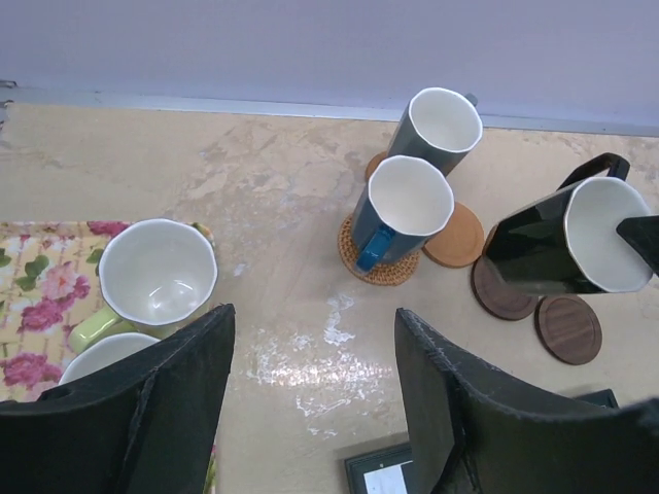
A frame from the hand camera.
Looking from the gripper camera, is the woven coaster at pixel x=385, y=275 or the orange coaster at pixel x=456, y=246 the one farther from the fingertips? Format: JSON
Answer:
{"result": "orange coaster"}
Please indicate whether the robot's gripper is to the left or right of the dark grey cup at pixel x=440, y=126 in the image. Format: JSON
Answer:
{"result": "left"}
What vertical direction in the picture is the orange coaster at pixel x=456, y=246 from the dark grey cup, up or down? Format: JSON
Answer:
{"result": "down"}
